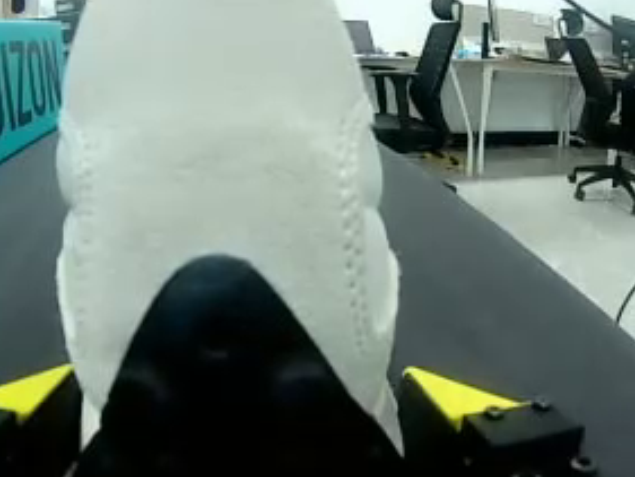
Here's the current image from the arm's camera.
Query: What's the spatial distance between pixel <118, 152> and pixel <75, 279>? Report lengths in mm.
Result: 21
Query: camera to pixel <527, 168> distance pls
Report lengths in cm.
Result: 310.7
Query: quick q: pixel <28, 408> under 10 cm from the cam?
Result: Yep.
